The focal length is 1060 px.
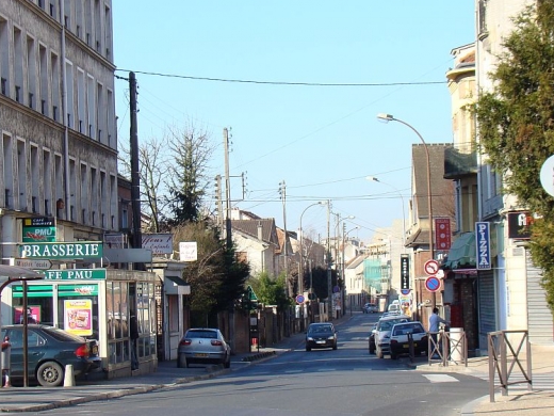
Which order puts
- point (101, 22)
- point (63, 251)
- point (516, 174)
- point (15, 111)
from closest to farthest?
1. point (516, 174)
2. point (63, 251)
3. point (15, 111)
4. point (101, 22)

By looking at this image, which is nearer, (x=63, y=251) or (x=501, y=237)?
(x=63, y=251)

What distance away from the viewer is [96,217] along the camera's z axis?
41697mm

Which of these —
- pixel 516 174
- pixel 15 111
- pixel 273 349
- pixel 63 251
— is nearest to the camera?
pixel 516 174

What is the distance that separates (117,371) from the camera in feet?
97.2

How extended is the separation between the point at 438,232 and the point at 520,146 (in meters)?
30.7

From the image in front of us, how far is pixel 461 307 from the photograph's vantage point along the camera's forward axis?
47505 millimetres

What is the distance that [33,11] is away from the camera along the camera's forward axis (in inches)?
1369

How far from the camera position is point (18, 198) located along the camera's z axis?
108 ft

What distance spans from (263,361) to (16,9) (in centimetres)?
2064

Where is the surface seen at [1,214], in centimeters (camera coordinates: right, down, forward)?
(-809, 20, 3118)

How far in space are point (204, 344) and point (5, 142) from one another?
10.0 m

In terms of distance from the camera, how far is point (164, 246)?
38751 mm

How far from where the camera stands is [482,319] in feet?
138

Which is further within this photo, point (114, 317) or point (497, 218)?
point (497, 218)

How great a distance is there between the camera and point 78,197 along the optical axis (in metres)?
39.2

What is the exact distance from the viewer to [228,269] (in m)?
52.8

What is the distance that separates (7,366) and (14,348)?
71 cm

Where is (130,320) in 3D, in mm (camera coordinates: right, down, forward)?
(-4305, 3304, 31110)

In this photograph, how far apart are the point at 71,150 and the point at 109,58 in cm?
693

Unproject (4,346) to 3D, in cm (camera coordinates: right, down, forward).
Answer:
(-627, 318, 2441)

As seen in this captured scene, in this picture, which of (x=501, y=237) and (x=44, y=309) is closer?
(x=44, y=309)

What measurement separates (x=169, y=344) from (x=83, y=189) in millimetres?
8142
